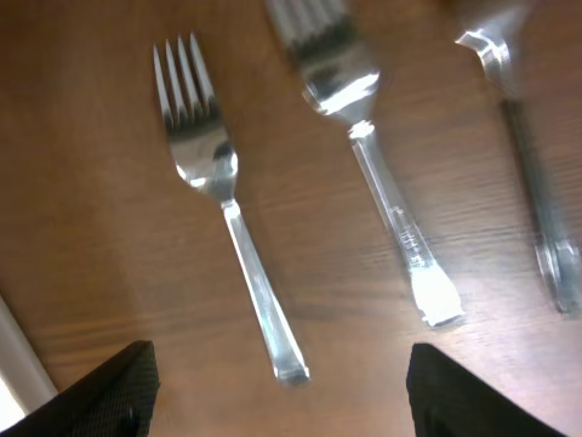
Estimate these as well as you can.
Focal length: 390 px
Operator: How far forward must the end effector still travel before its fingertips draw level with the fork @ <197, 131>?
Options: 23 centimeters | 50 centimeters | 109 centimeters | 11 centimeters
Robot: 11 centimeters
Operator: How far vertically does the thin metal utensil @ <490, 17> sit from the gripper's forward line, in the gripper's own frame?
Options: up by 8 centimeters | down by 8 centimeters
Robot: up by 8 centimeters
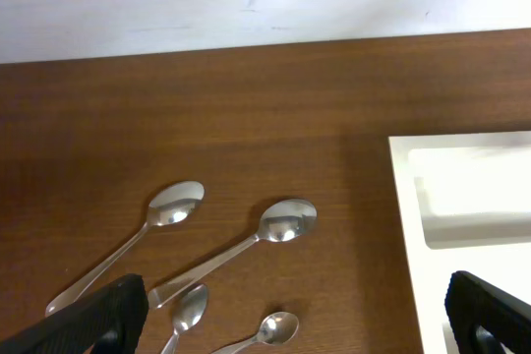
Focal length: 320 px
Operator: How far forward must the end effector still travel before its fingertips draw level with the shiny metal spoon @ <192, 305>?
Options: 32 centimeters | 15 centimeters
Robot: 15 centimeters
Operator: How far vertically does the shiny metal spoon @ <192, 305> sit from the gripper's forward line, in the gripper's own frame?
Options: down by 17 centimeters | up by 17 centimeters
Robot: down by 17 centimeters
